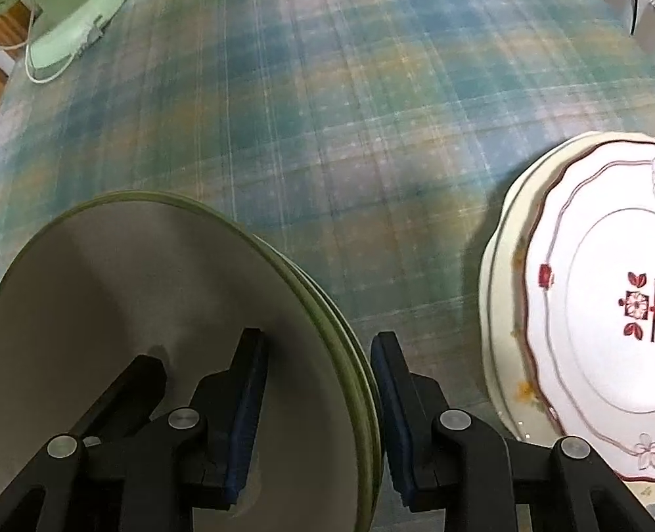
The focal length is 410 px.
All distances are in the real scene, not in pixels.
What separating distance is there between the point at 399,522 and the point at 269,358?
15.0 centimetres

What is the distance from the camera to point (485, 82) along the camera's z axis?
0.26 metres

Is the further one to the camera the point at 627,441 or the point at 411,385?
the point at 627,441

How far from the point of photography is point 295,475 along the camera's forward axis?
0.12m

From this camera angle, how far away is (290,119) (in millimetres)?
272

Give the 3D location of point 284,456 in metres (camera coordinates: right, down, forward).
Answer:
(-0.014, 0.063, 0.122)

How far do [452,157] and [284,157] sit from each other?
0.11 metres

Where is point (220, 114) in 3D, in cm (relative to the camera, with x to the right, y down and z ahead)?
(-8.1, -11.4, 28.4)

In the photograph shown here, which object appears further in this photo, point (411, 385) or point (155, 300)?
point (155, 300)

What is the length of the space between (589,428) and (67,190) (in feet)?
1.30

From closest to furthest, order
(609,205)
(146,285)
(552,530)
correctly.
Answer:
(552,530) < (146,285) < (609,205)

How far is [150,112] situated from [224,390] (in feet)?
0.95

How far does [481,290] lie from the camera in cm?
18.3

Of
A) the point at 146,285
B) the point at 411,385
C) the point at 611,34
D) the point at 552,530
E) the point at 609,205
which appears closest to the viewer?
the point at 552,530

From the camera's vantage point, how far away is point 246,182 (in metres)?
0.26

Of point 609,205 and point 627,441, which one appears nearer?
point 627,441

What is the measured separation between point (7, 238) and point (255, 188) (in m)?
0.26

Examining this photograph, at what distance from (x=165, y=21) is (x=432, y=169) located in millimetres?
315

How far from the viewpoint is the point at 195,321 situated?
0.414ft

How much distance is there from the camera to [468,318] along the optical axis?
8.48 inches

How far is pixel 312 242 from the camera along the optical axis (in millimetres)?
243

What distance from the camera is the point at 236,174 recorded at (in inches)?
10.47

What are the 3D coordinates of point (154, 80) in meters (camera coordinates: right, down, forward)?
(-0.155, -0.164, 0.311)
